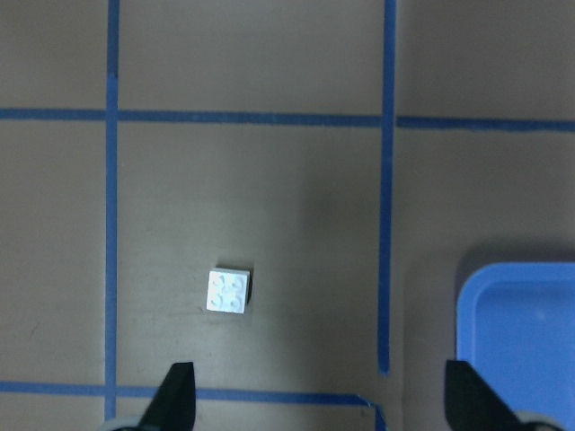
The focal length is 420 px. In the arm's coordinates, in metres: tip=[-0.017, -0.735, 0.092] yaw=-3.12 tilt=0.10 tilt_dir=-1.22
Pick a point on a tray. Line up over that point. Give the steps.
Tray: pixel (517, 274)
Spot straight below the gripper: (313, 278)
Gap right in the image ≈ 0.158 m
Gap up in the image ≈ 0.007 m
Image right, in the arm's axes = (cos(yaw), sin(yaw)) = (cos(-3.12), sin(-3.12)) = (-1.000, -0.022)
Image up, in the arm's axes = (-sin(yaw), cos(yaw)) = (0.022, -1.000)
Move = gap right · image right + gap up · image up = 0.158 · (-1.000, -0.022) + 0.007 · (0.022, -1.000) = (-0.158, -0.010) m
New position = tip + move = (-0.017, -0.735) + (-0.158, -0.010) = (-0.175, -0.745) m
Length of the move = √((-0.158)² + (-0.010)²) = 0.158 m
Lined up before the move (within 0.02 m)? 0.158 ≥ 0.02, so no
